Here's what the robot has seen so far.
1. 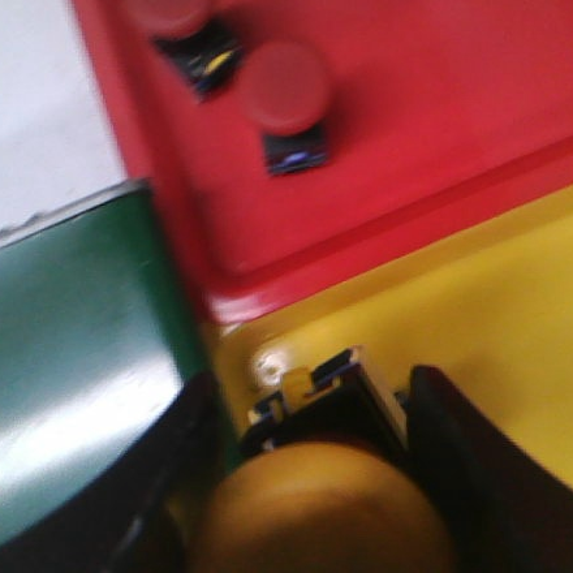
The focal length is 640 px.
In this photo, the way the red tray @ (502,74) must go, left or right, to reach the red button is left.
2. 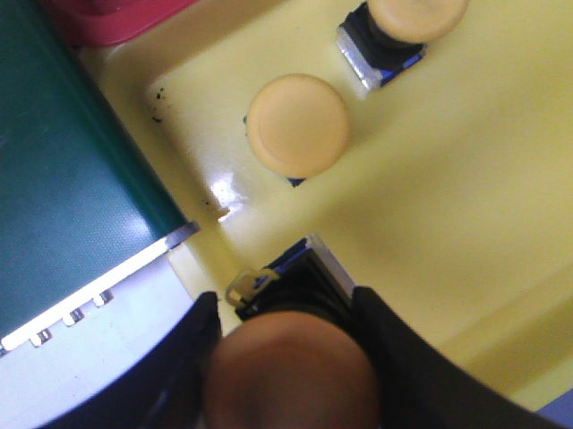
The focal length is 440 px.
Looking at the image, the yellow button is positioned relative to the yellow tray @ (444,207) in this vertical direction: up.
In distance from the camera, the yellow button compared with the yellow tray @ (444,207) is closer.
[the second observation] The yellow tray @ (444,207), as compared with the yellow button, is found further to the right in the image.
